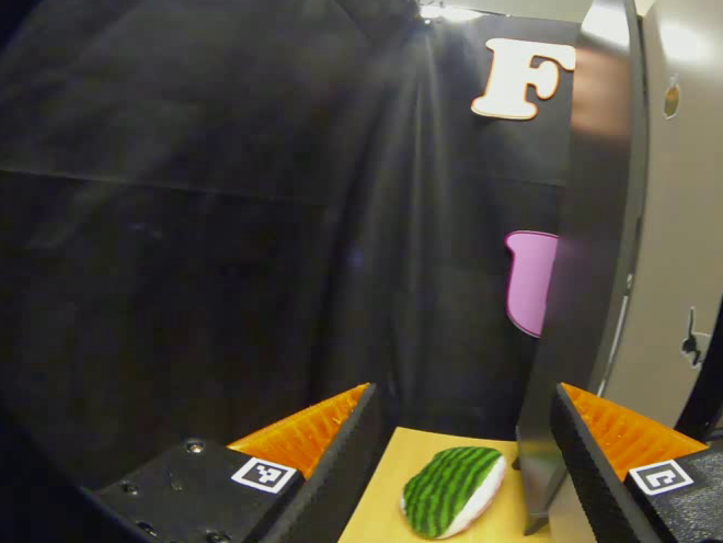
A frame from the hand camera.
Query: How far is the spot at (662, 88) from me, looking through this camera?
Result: 8.3 in.
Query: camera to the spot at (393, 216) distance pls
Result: Looks like 36.1 in.
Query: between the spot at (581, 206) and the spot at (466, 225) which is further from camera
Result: The spot at (466, 225), I'd say.
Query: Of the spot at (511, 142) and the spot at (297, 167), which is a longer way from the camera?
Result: My answer is the spot at (511, 142).
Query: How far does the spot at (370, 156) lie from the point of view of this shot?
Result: It's about 32.1 in away.
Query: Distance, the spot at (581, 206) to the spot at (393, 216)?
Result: 21.1 in
